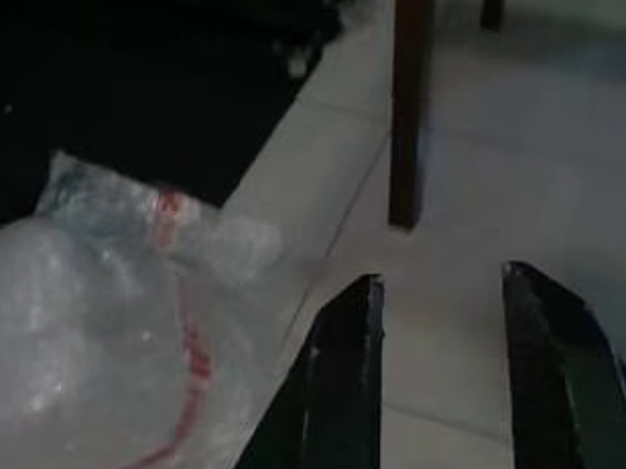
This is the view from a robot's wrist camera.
Operator: From the camera's point of view, is point <185, 224> more than 60 cm away? Return a boolean.
Robot: True
Operator: From the camera's point of view, is point <124, 405> more than 200 cm away? Return a boolean.
Robot: False
Operator: From the camera's point of view, is point <145, 350> more than 30 cm away? Return a boolean.
Robot: True
Operator: From the camera's point of view, is point <76, 293> more than 100 cm away? Return a boolean.
Robot: False
Operator: From the camera's point of view, is point <49, 396> more than 90 cm away? Return a boolean.
Robot: False
Operator: From the camera's point of view, is point <389, 216> more than 84 cm away? Return a boolean.
Robot: True
